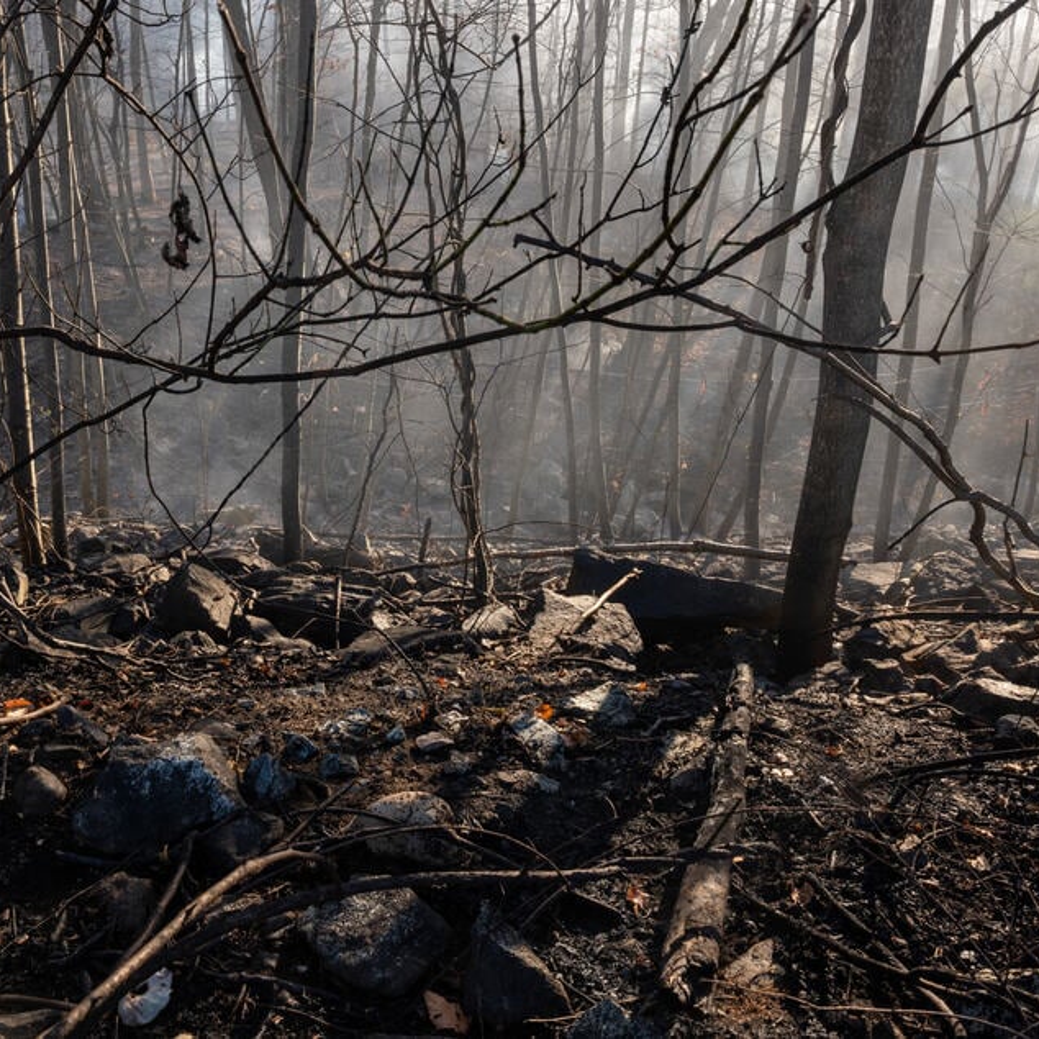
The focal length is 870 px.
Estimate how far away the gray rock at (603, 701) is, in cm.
344.5
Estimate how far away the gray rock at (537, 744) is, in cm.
310.9
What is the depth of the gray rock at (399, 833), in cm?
247.9
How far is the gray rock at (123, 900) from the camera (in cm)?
219.9
